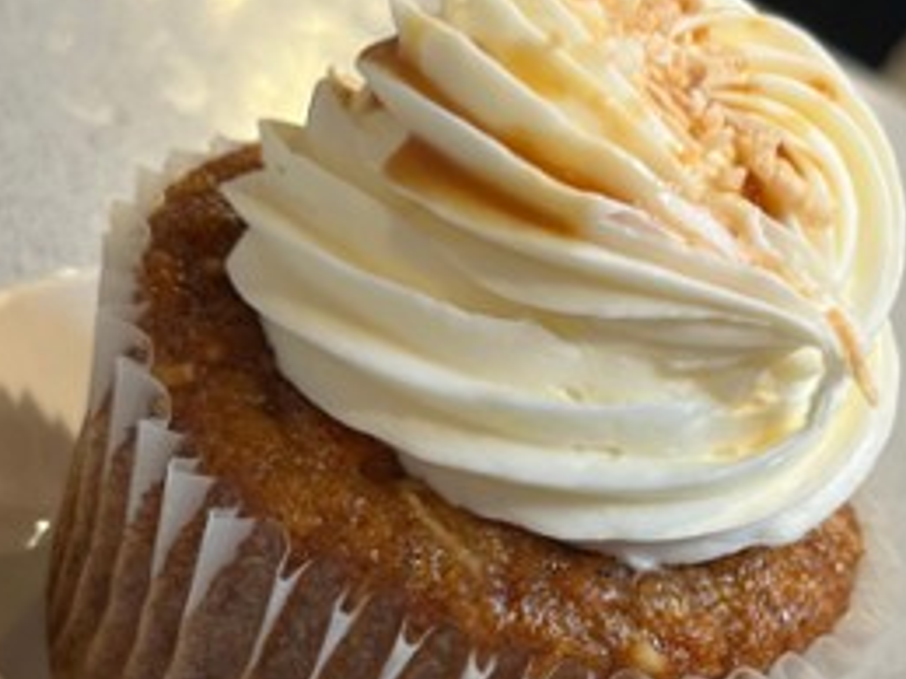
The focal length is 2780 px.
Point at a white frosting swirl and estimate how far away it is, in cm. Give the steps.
Position in the image: (592, 253)
Endpoints: (264, 127), (893, 393)
Span in the image = sqrt((893 - 264)**2 + (393 - 127)**2) = 683 px
True span ~ 6.7 cm
Depth = focal length * true span / span in the image = 2780 * 6.7 / 683 = 27.3 cm
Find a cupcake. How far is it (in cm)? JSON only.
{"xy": [484, 442], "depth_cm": 26.6}
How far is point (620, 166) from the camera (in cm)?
26.9
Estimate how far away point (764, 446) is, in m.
0.28
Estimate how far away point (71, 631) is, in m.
0.29
